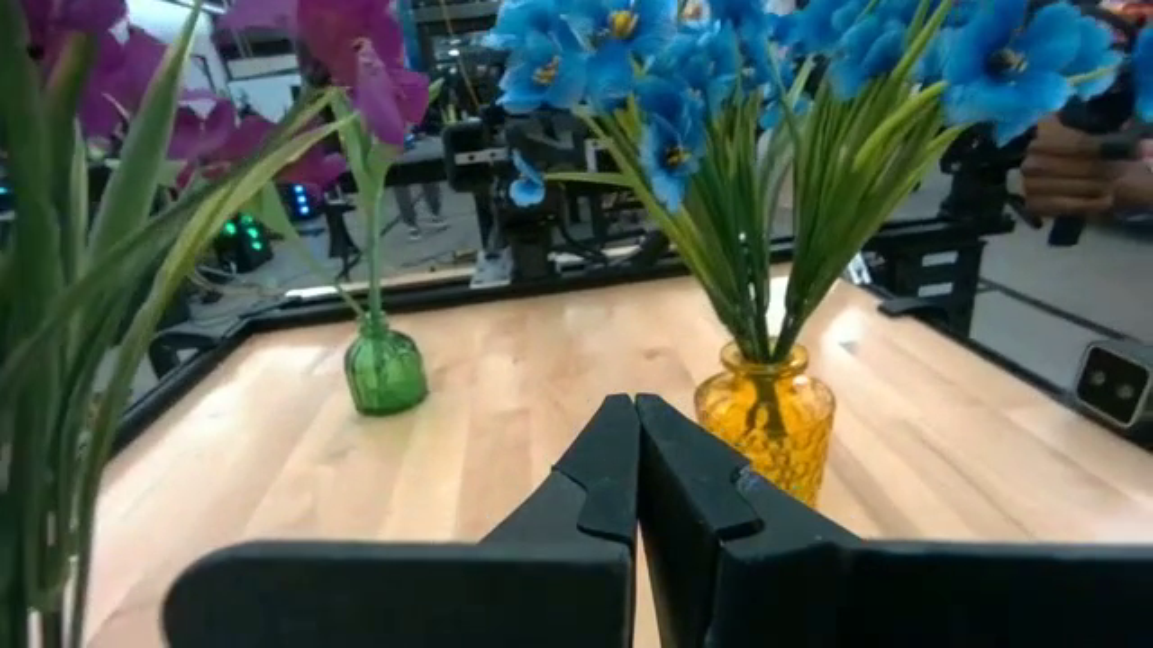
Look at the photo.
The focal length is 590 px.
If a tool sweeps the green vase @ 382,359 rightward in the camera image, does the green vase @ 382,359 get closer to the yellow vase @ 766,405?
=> yes
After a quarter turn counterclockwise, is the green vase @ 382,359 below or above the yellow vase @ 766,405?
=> below
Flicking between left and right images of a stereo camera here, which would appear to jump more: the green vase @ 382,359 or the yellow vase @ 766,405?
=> the yellow vase
